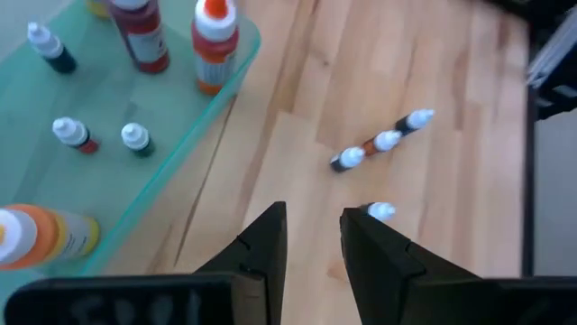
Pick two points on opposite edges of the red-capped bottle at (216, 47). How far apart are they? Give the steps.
Real size ≈ 3.2 cm
Opposite edges: (194, 47), (236, 47)
Size in pixels = 236 - 194 = 42 px
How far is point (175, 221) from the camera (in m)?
0.249
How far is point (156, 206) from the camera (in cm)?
24.7
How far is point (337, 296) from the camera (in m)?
0.270
